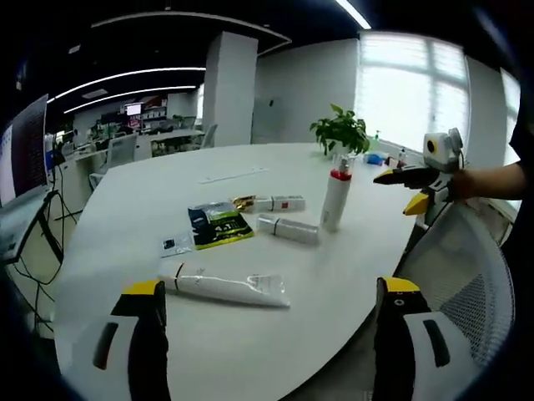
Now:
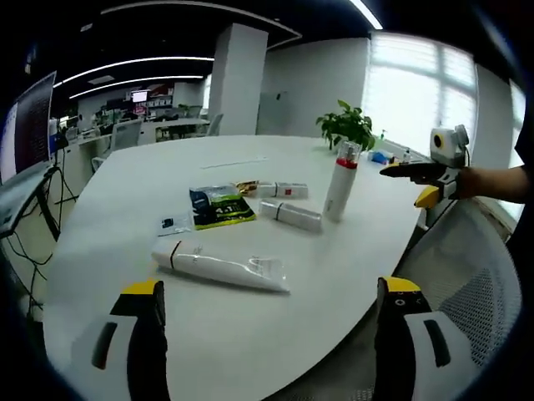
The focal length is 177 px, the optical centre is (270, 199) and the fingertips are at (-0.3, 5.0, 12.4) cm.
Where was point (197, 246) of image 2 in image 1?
[199, 267]
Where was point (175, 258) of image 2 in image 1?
[179, 280]
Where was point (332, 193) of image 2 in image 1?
[328, 204]
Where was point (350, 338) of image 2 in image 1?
[351, 344]
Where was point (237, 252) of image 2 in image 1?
[238, 271]
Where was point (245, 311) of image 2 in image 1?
[248, 325]
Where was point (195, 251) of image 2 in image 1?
[198, 272]
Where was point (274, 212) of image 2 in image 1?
[272, 228]
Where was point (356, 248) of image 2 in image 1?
[354, 257]
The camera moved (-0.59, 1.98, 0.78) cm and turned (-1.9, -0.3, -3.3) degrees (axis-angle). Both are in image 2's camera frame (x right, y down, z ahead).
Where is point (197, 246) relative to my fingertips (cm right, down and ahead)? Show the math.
Match in image 1: (199, 267)
Lens distortion: too large to triangulate
Depth by eye ≈ 22.3 cm
Right of the camera ≈ -10.1 cm
Down from the camera ≈ 6.4 cm
Offset = (right, down, depth) − fingertips = (-10.1, 6.4, 22.3) − (-0.3, 5.0, 12.4) = (-9.8, 1.4, 9.9) cm
Between the fingers? no
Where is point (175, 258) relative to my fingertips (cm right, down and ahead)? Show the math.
Match in image 1: (179, 280)
Lens distortion: too large to triangulate
Depth by eye ≈ 19.6 cm
Right of the camera ≈ -12.3 cm
Down from the camera ≈ 7.6 cm
Offset = (right, down, depth) − fingertips = (-12.3, 7.6, 19.6) − (-0.3, 5.0, 12.4) = (-12.0, 2.6, 7.2) cm
Between the fingers? no
